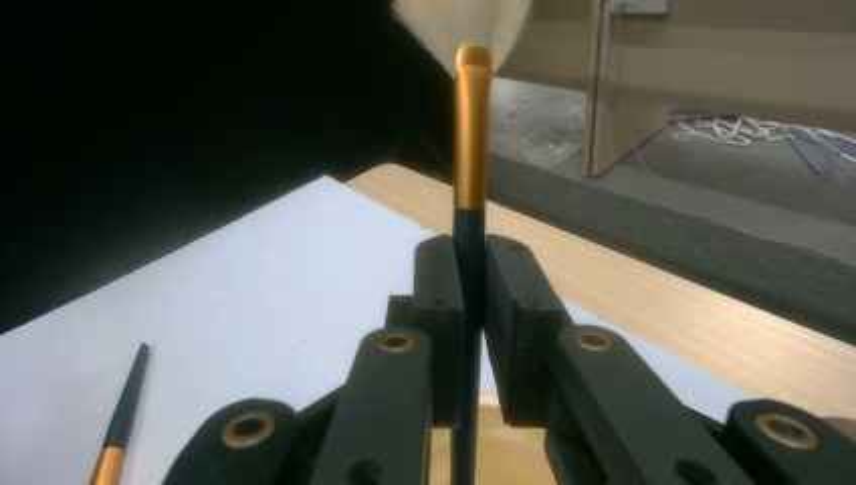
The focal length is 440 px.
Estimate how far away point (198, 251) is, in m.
0.47
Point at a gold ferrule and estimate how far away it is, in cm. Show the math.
Pixel: (473, 69)
Opposite edges: (467, 209), (475, 45)
Span in the image = √((475 − 467)² + (209 − 45)²) = 164 px
Real span ≈ 3.2 cm
Depth = focal length × real span / span in the image = 440 × 3.2 / 164 = 8.6 cm
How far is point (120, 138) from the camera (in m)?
0.78
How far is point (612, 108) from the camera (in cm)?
158.3
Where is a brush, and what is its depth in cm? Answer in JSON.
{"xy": [465, 31], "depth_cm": 8.7}
